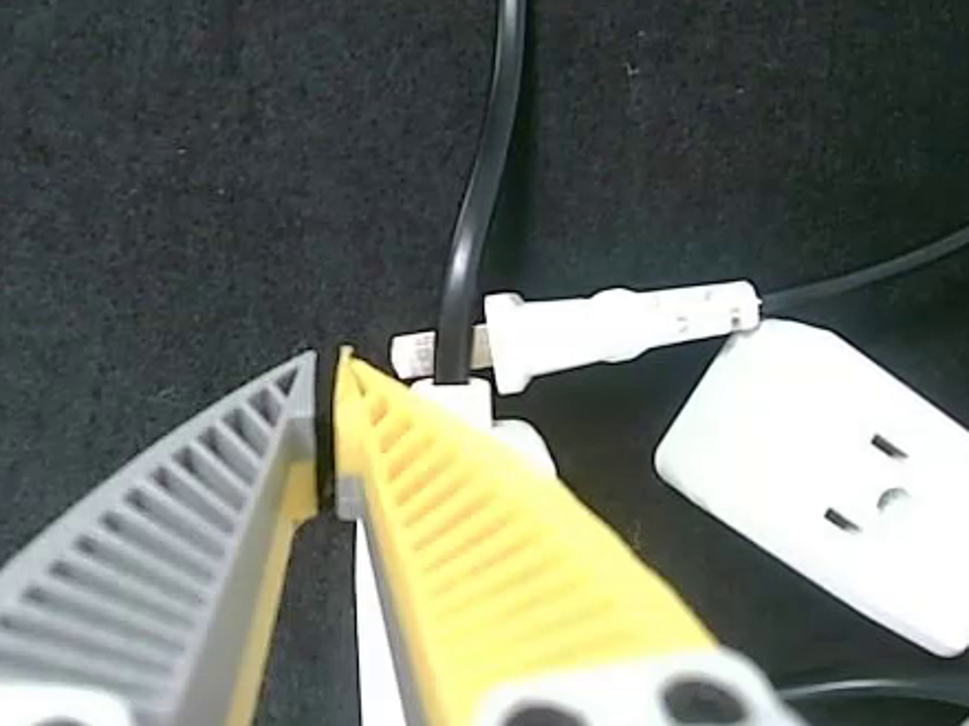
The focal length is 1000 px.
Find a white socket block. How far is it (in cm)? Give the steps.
Position in the image: (800, 441)
Endpoints: (810, 579), (927, 403)
Span in the image = √((927 − 810)² + (579 − 403)²) = 211 px
Actual span ≈ 2.9 cm
Distance from the camera = focal length × actual span / span in the image = 1000 × 2.9 / 211 = 13.7 cm
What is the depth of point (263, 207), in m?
0.16
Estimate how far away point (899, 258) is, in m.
0.16
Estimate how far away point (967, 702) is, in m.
0.14
